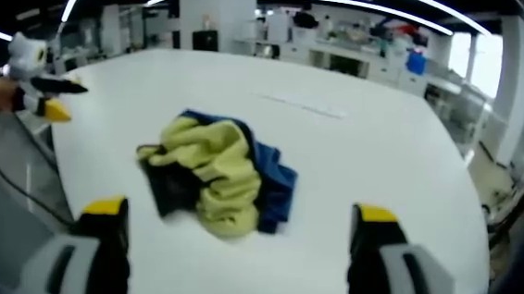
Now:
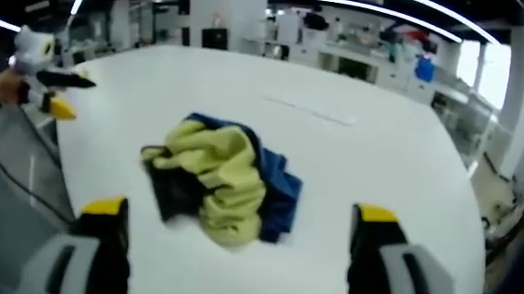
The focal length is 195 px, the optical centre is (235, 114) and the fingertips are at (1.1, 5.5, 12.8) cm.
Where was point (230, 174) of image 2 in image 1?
[224, 165]
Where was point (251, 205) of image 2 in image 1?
[247, 196]
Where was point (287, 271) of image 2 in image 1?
[286, 261]
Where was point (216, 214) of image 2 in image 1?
[213, 206]
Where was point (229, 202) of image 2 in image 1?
[225, 194]
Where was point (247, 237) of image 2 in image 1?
[245, 228]
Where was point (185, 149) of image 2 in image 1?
[180, 144]
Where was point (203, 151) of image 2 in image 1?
[197, 145]
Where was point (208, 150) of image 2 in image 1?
[203, 144]
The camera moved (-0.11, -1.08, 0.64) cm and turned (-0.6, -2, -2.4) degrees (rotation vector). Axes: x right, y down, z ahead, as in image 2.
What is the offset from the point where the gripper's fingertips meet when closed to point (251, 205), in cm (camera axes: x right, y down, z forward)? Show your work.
Same point in image 1: (247, 196)
Lens distortion: too large to triangulate
Depth ≈ 21.2 cm
Right of the camera ≈ 1.8 cm
Down from the camera ≈ 10.8 cm
From the fingertips = (right, down, depth) - fingertips = (1.8, 10.8, 21.2) - (1.1, 5.5, 12.8) = (0.7, 5.3, 8.4) cm
Between the fingers? no
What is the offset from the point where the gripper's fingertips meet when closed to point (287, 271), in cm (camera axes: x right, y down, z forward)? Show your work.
Same point in image 1: (286, 261)
Lens distortion: too large to triangulate
Depth ≈ 15.8 cm
Right of the camera ≈ 5.7 cm
Down from the camera ≈ 17.4 cm
From the fingertips = (right, down, depth) - fingertips = (5.7, 17.4, 15.8) - (1.1, 5.5, 12.8) = (4.6, 11.9, 3.0) cm
Between the fingers? no
